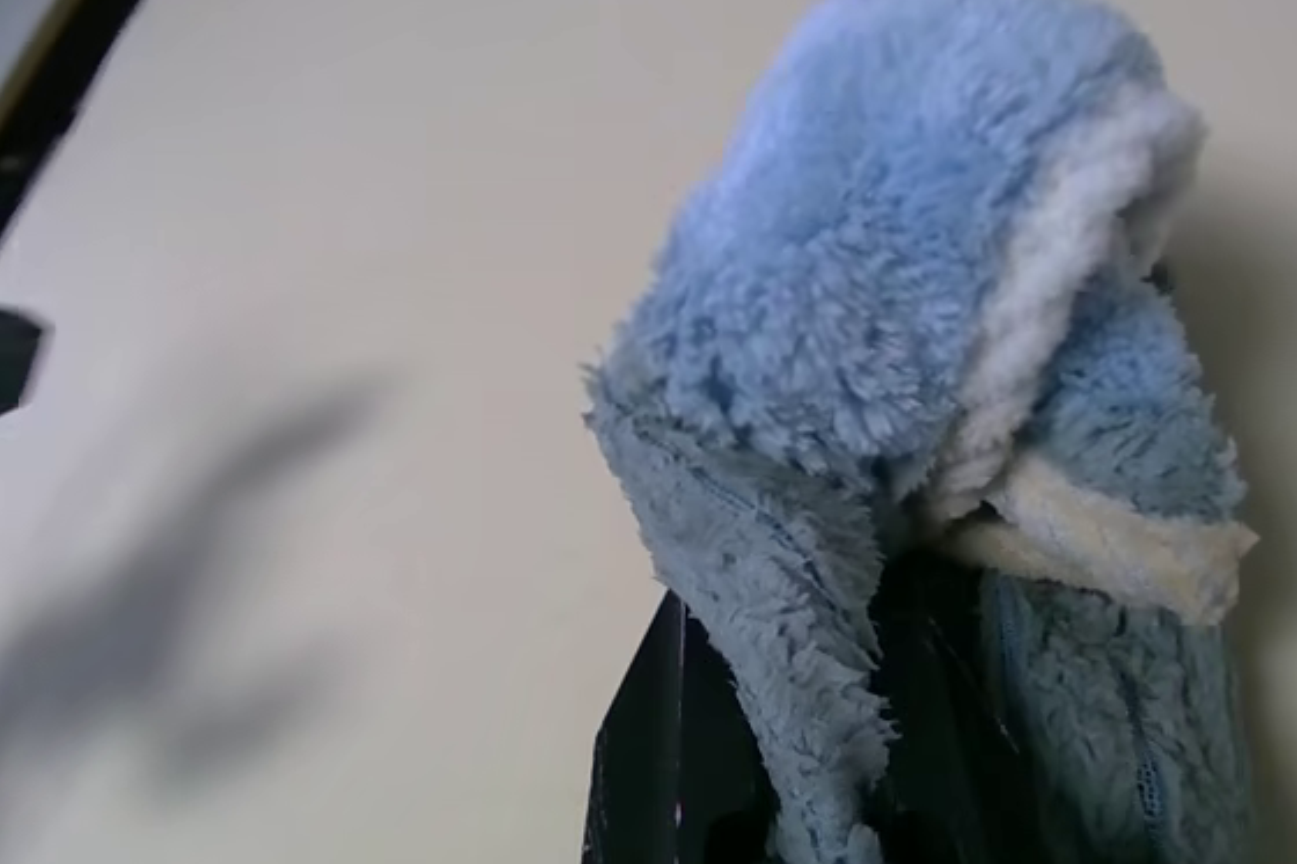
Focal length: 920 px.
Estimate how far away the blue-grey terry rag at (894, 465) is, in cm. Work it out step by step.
Actual size ≈ 6.1 cm
Endpoints: (631, 498), (1215, 425)
Apparent size = √((1215 − 631)² + (498 − 425)²) = 589 px
Depth = focal length × actual size / apparent size = 920 × 6.1 / 589 = 9.5 cm
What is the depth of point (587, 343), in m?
0.207
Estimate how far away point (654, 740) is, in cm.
8.5
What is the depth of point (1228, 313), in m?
0.120
